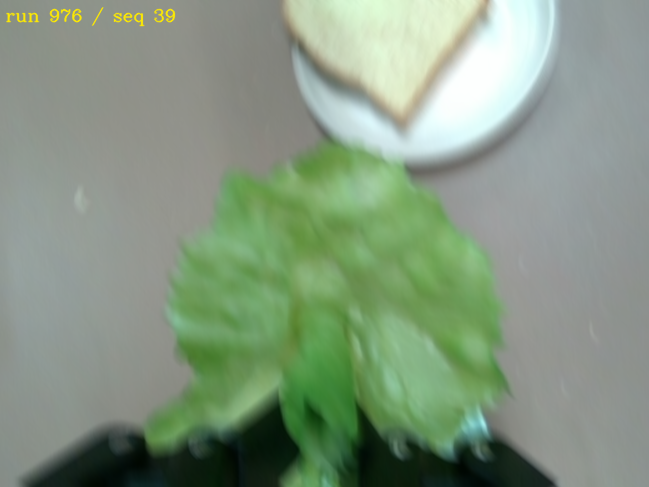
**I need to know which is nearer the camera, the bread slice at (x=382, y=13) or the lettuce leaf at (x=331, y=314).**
The lettuce leaf.

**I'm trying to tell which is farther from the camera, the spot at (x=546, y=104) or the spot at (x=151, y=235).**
The spot at (x=151, y=235).

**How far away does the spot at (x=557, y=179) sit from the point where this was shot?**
35.1 centimeters.

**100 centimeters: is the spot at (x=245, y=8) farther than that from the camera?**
No.

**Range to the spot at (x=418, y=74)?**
36.0 centimeters.

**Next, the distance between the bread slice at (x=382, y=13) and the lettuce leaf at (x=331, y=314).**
28.7 centimeters.

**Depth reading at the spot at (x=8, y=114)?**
51.1 centimeters.

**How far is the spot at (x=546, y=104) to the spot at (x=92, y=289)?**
43.4 centimeters.

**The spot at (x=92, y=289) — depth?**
47.5 centimeters.

